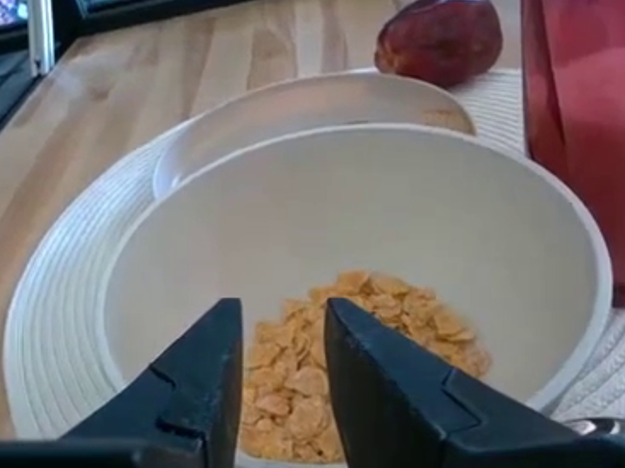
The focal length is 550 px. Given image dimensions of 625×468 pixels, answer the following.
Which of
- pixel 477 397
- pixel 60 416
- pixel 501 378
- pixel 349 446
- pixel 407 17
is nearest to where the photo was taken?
pixel 477 397

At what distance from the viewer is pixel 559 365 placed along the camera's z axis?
149 millimetres

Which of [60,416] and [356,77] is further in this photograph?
[356,77]

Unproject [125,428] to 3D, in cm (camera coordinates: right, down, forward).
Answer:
(-2.0, 2.1, 5.8)

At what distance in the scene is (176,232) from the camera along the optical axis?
20.9 centimetres

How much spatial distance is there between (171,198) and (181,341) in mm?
135

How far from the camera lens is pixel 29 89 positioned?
0.558 meters

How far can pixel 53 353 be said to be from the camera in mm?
250

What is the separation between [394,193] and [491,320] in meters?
0.060

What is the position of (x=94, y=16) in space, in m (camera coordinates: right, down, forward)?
(-0.272, -0.273, 0.663)

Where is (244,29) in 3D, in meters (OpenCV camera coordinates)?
(-0.072, -0.214, 0.575)

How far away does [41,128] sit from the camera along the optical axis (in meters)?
0.466

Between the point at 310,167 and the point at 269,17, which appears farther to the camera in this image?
the point at 269,17

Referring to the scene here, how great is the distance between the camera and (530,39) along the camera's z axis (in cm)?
18.9

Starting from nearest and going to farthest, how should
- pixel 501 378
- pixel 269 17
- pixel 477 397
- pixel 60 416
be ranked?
1. pixel 477 397
2. pixel 501 378
3. pixel 60 416
4. pixel 269 17

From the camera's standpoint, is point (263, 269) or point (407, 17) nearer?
point (263, 269)

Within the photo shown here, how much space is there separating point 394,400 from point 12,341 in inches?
9.78

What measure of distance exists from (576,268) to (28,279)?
270 mm

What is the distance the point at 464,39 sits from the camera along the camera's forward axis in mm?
365

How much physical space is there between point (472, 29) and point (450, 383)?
0.337 m

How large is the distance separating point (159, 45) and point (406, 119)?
0.352m

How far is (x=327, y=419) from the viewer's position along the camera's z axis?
0.618ft

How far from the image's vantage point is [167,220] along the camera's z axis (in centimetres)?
20.7
